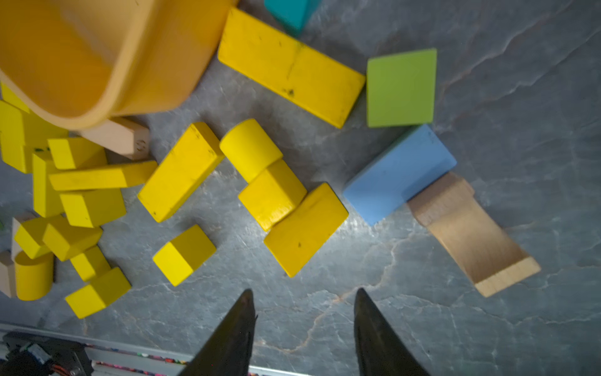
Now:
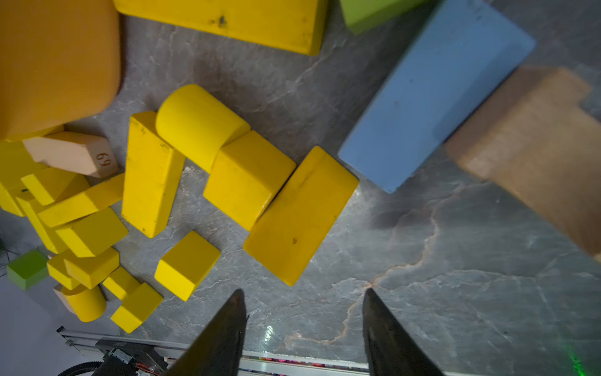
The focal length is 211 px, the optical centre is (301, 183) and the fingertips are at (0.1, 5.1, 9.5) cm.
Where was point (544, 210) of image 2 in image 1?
[456, 256]
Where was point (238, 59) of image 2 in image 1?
[287, 112]
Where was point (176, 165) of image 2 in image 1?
[210, 168]
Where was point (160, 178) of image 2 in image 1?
[195, 174]
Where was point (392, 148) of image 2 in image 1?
[376, 197]
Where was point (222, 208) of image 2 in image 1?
[249, 209]
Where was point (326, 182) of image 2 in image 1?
[328, 209]
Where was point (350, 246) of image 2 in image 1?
[330, 263]
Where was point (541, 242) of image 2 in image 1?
[455, 281]
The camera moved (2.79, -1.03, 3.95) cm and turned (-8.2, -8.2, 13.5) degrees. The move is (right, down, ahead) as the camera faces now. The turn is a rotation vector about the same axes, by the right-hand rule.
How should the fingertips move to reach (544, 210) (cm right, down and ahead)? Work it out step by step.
Match in image 1: (456, 256)
Lens distortion: small, but non-square pixels can throw off triangulation
Estimated depth: about 7.6 cm
Right of the camera = (x - centre x) * depth / focal length = (544 - 301) * 7.6 / 211 = 8.8 cm
Down from the camera = (y - centre y) * depth / focal length = (210 - 183) * 7.6 / 211 = 1.0 cm
Offset = (right, down, depth) - fingertips = (8.8, 1.0, 7.6) - (0.1, 5.1, 9.5) = (8.7, -4.1, -1.9) cm
Would the fingertips close on that exact spot? no
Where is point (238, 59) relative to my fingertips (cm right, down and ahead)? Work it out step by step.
Match in image 1: (287, 112)
Lens distortion: small
With the camera's turn undone = (287, 112) rotated by (8.2, 8.2, -13.5) degrees = (296, 79)
Shift in x = 296 - 238 = 58 px
Pixels from centre = 296 - 301 = -5 px
Depth = (focal length * move right - pixels from centre * move ahead) / shift = (211 * 2.79 - (-5) * 3.95) / 58 = (588.69 - (-19.75)) / 58 = 608.44 / 58 = 10.5 cm
Right of the camera: about -3.2 cm
Down from the camera: about -5.7 cm
Offset = (right, down, depth) - fingertips = (-3.2, -5.7, 10.5) - (0.1, 5.1, 9.5) = (-3.3, -10.8, 1.0) cm
Would the fingertips close on that exact spot? no
